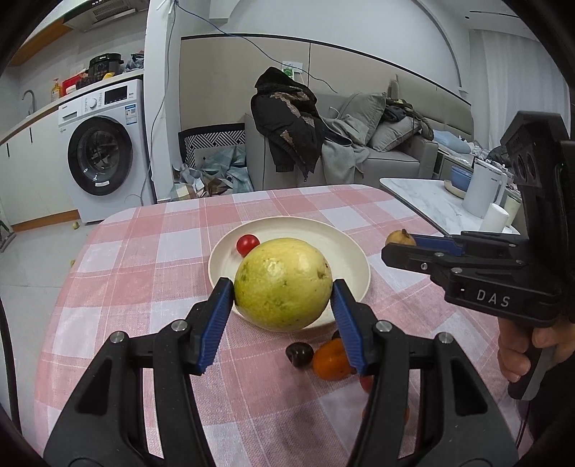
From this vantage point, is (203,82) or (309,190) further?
(203,82)

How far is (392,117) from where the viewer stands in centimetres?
150.6

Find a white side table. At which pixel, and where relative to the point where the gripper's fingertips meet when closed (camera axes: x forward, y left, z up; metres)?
(428,201), offset (0.705, -0.656, 0.144)

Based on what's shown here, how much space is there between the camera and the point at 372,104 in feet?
4.868

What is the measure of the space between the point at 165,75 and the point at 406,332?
64.69 inches

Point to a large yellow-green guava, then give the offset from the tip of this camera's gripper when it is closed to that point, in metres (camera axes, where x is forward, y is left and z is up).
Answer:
(284, 283), offset (-0.025, -0.001, 0.007)

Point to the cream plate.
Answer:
[345,248]

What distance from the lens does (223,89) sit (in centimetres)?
187.0

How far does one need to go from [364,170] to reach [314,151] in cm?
43.6

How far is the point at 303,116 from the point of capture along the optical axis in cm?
122.0

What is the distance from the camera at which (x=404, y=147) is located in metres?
1.673

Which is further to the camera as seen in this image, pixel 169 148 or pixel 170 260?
pixel 169 148

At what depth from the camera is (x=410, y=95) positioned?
2044 millimetres

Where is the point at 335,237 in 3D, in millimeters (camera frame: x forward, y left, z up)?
(364, -89, -20)

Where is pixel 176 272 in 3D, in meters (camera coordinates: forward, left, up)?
(0.303, 0.159, -0.070)

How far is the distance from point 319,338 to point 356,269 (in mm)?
120

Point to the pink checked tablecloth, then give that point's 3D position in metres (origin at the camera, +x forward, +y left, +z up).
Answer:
(144,273), at (0.291, 0.214, -0.074)

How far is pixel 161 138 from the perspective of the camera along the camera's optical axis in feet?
3.872

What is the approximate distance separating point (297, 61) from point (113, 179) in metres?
1.947

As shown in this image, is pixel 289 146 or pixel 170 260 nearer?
pixel 170 260

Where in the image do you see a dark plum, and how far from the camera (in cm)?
(299, 354), 19.2 cm

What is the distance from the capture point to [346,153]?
1.323 m
